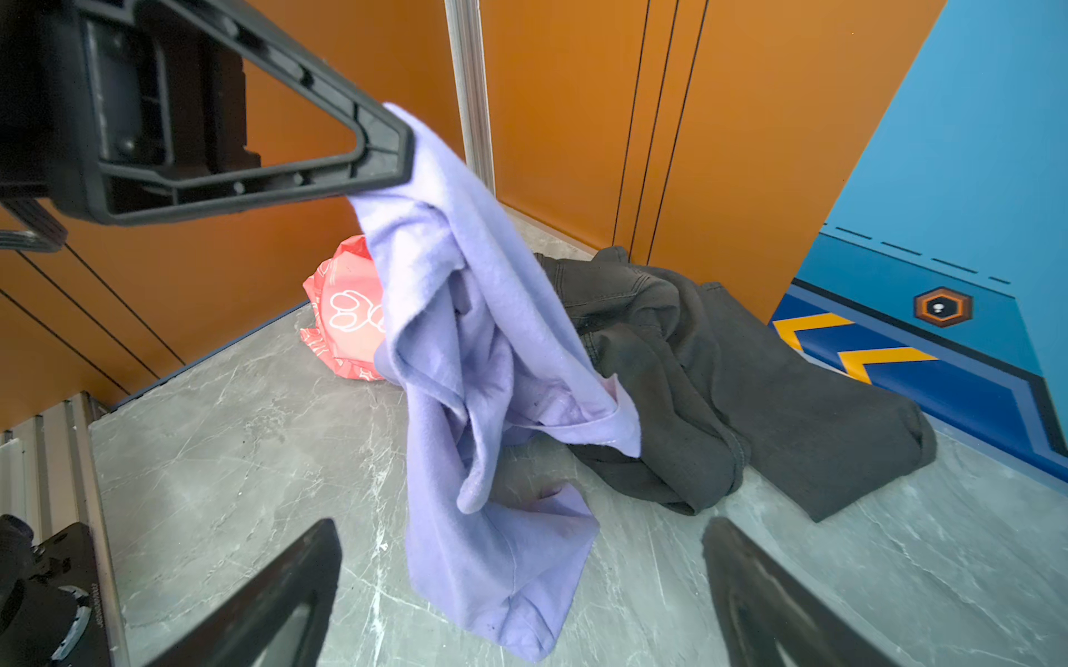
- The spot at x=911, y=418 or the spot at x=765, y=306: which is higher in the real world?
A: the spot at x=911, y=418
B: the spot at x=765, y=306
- A: the spot at x=911, y=418
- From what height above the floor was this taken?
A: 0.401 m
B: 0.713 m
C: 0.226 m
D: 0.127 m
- A: 0.401 m
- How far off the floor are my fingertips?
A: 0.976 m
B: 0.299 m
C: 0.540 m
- B: 0.299 m
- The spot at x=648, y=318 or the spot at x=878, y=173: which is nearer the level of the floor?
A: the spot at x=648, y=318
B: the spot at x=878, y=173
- A: the spot at x=648, y=318
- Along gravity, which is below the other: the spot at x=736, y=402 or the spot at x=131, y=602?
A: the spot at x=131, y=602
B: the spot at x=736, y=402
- A: the spot at x=131, y=602
